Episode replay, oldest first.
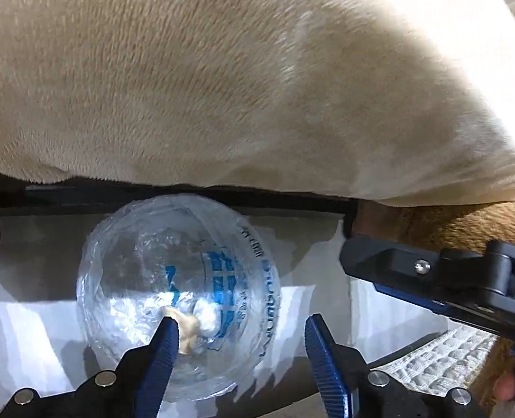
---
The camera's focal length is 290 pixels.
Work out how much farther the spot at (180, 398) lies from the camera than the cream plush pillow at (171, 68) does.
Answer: Approx. 7.6 inches
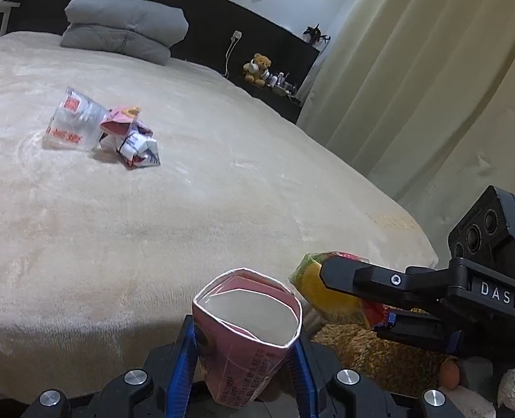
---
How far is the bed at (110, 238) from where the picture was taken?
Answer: Approx. 9.5 inches
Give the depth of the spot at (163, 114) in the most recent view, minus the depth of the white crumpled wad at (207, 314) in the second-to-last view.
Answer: 5.4 inches
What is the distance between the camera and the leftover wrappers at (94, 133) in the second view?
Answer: Approx. 12.8 inches
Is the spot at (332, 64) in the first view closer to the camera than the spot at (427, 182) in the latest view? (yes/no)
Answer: Yes
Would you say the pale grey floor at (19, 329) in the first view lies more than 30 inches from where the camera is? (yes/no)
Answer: No
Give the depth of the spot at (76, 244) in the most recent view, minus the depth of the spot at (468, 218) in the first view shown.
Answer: -2.2 inches
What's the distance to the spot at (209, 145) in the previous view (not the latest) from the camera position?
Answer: Approx. 5.1 inches
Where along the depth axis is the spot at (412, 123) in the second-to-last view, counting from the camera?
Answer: Approx. 4.8 inches
